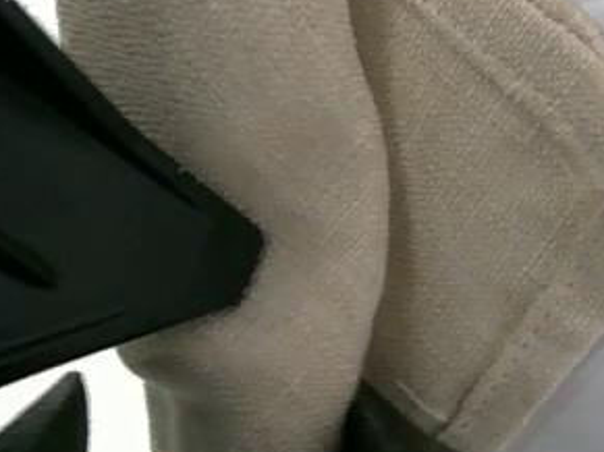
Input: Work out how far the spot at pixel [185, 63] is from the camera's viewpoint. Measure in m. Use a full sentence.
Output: Measured from the camera, the spot at pixel [185, 63] is 0.122 m away.
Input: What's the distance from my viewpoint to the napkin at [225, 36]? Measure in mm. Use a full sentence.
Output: The napkin at [225, 36] appears at a camera distance of 120 mm.
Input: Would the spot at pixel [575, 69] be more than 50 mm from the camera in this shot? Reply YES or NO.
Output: YES
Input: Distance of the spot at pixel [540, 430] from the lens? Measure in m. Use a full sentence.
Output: The z-distance from the camera to the spot at pixel [540, 430] is 0.131 m.
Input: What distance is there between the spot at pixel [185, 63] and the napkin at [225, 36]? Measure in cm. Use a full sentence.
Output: The real-world distance between the spot at pixel [185, 63] and the napkin at [225, 36] is approximately 0.7 cm.
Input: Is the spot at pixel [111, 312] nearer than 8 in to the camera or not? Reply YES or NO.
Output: YES
